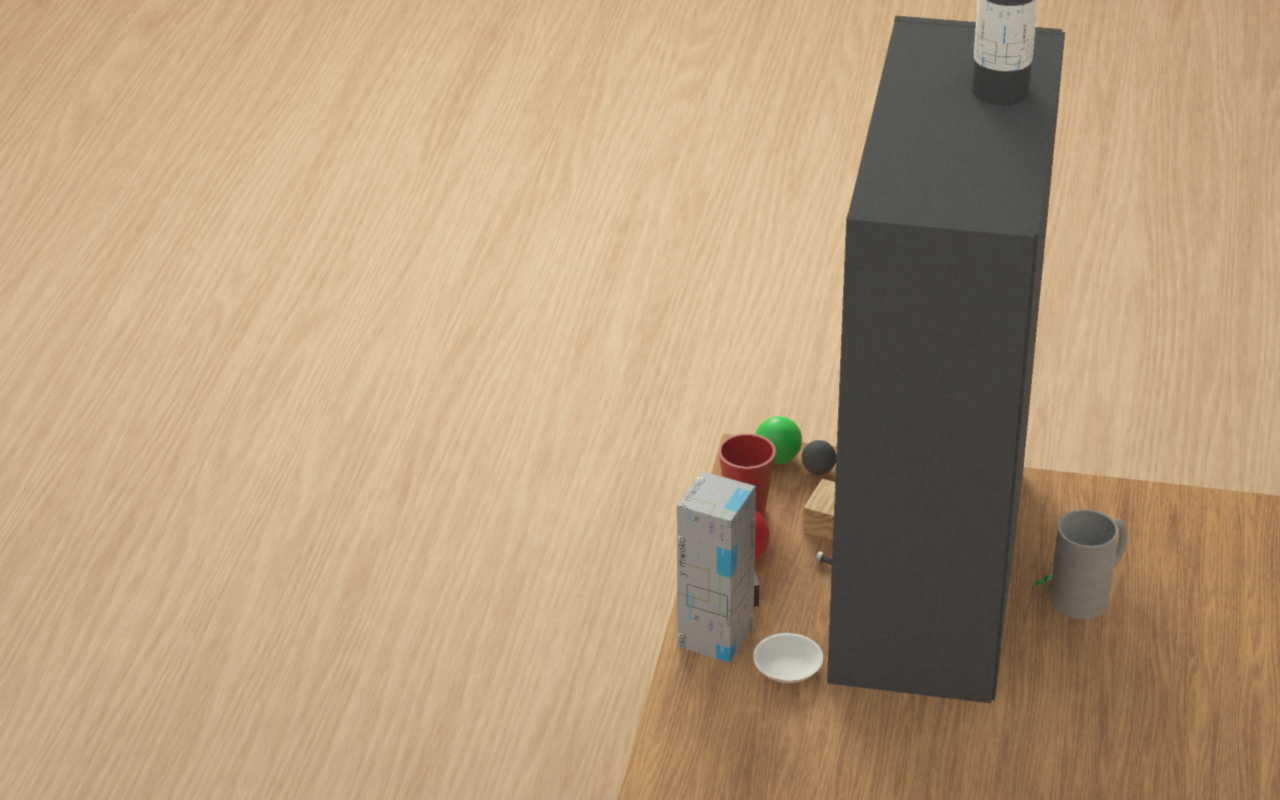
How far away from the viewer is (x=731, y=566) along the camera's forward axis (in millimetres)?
2861

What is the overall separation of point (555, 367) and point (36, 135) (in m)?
1.29

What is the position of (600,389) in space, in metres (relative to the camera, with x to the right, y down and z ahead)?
(-0.066, -0.018, 4.405)

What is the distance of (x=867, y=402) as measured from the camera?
2.67 metres

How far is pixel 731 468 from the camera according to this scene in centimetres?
308.2

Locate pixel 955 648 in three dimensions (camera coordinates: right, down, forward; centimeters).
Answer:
(34.2, 26.9, 284.8)

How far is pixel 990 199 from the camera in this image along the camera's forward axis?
257.4 centimetres

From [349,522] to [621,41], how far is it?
5.213ft

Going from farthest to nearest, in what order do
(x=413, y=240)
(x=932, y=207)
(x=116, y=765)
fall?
(x=413, y=240)
(x=116, y=765)
(x=932, y=207)

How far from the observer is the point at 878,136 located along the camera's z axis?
2671 millimetres

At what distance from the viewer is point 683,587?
2.91m

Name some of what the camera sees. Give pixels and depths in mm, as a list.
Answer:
- ball (782, 437): 3191 mm
- box (715, 566): 2868 mm

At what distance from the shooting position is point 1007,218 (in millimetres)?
2546

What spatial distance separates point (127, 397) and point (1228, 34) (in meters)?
2.38

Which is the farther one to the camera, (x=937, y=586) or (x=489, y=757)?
(x=489, y=757)

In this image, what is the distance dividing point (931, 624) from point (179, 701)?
4.587 ft

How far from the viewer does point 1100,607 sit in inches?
117.79

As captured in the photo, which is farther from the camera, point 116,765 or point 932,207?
point 116,765
